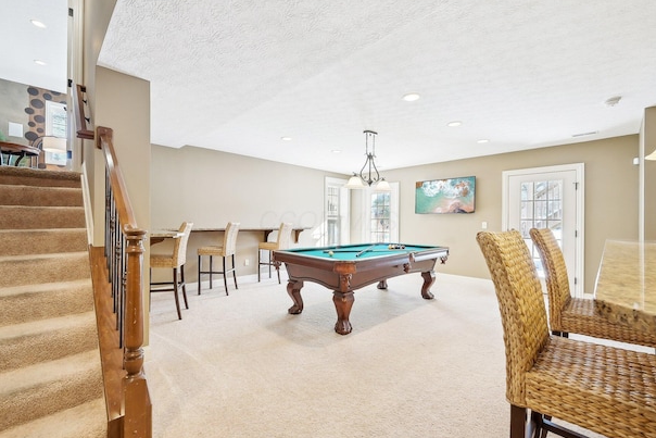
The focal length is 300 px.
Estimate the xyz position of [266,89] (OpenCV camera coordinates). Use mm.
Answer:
(-573, -1204, 2787)

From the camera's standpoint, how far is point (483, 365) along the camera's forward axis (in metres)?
2.33

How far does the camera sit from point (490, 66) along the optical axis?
2.46m

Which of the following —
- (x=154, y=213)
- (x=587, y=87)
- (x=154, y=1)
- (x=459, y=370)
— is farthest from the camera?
(x=154, y=213)

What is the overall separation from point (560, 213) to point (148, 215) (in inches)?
227

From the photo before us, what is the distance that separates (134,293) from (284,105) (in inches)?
103

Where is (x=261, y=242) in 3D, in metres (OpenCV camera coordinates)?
(-1.27, 0.45, 5.65)

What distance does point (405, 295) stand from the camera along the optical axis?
445 centimetres

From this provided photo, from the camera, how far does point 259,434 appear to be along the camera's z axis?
1.57 meters

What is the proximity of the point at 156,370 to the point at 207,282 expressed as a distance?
9.78 ft

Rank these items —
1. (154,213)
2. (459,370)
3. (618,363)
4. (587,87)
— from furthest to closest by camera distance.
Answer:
(154,213), (587,87), (459,370), (618,363)

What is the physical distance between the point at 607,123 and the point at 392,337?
3.87 m

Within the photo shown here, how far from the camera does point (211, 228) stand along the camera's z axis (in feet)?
15.7

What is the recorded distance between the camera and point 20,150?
391 centimetres

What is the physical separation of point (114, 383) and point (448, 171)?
6241mm

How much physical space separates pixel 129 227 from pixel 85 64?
9.36ft

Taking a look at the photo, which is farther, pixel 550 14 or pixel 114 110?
pixel 114 110

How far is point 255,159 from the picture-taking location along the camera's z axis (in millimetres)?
6015

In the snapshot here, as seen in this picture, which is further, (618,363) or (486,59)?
(486,59)

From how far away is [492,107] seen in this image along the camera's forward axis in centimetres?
331

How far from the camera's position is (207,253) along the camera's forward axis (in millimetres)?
4388

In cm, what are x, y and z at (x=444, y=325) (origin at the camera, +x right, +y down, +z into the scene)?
(125, 115, 321)

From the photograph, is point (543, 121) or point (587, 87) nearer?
point (587, 87)
